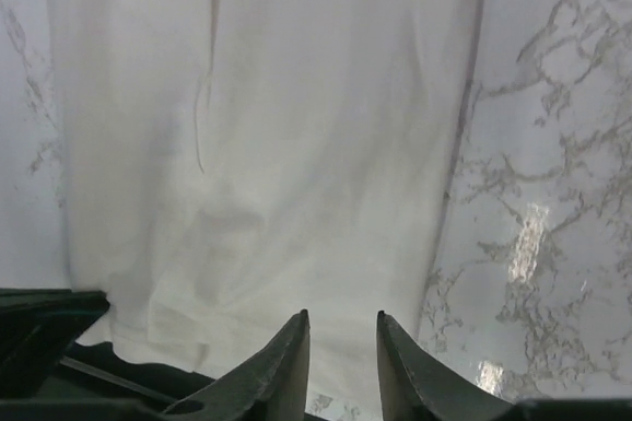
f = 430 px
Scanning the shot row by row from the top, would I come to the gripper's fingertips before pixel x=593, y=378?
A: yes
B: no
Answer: A
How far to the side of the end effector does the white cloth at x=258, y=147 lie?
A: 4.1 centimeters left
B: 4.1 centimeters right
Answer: A
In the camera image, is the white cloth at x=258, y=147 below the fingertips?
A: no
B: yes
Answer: A
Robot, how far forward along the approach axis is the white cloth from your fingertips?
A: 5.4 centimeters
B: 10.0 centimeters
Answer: B
